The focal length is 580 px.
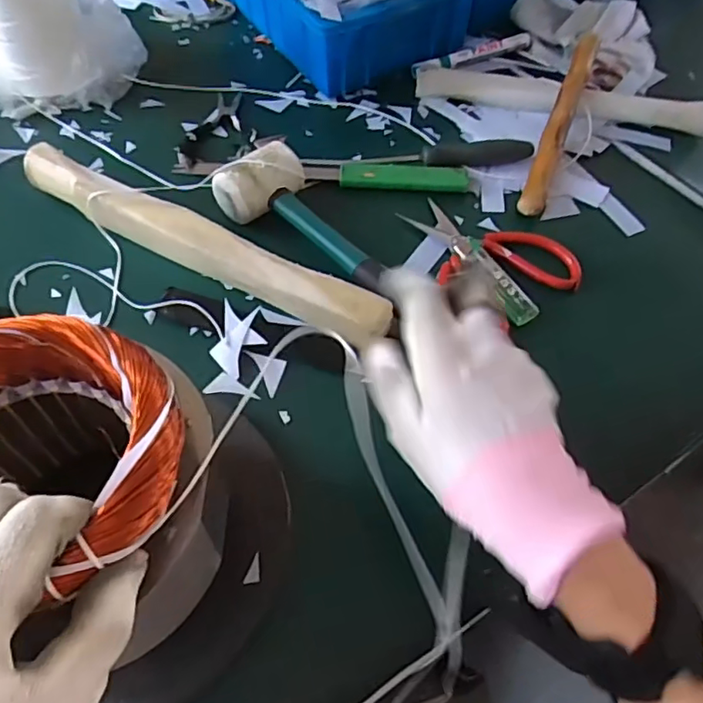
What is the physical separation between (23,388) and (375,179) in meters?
0.349

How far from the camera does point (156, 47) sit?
653 millimetres

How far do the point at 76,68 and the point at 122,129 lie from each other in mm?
67

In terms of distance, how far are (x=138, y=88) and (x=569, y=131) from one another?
1.426 ft

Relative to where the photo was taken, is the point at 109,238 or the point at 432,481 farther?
the point at 109,238

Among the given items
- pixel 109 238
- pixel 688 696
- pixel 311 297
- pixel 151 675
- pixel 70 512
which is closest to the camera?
pixel 70 512

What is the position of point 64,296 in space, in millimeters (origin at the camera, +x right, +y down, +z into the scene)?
(-224, -43, 453)

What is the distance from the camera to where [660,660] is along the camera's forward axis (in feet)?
0.768

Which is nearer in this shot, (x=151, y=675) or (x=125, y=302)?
(x=151, y=675)

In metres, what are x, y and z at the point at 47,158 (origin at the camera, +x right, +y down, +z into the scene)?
(-0.251, -0.159, 0.479)

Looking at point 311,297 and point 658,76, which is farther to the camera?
point 658,76

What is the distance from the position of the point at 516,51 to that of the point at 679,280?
1.079 ft

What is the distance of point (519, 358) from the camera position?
280 mm

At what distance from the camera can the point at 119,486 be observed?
0.225 meters

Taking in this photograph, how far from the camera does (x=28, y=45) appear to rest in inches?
20.99

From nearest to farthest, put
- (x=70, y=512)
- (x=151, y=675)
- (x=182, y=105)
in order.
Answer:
(x=70, y=512)
(x=151, y=675)
(x=182, y=105)

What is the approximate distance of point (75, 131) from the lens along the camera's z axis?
55.6 cm

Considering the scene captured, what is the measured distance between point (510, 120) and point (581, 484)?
431 millimetres

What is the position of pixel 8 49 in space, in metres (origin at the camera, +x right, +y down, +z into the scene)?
(-0.319, -0.280, 0.539)

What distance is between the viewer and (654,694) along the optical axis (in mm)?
240

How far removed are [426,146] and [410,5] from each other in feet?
0.445

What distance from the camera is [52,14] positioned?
52.9 cm

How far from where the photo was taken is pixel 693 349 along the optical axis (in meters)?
0.440
